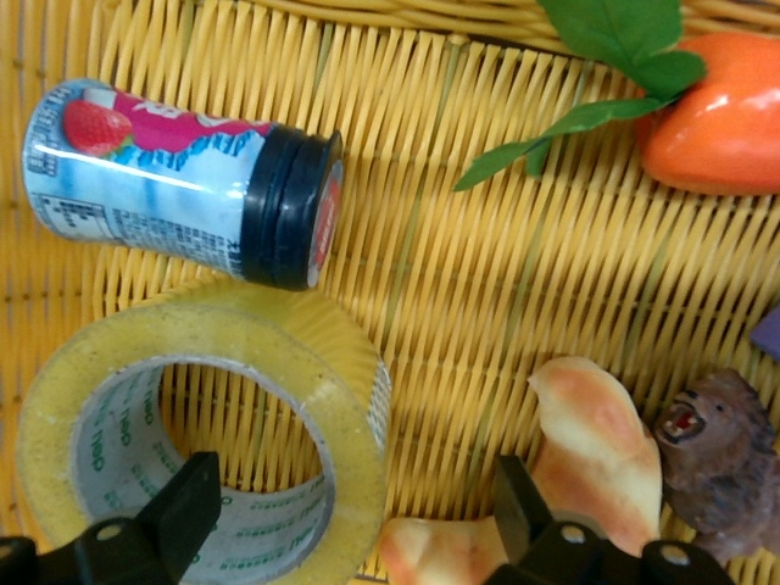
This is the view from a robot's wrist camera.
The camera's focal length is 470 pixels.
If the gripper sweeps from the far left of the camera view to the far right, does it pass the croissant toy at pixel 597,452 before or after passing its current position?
after
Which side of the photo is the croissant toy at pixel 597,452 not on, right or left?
left
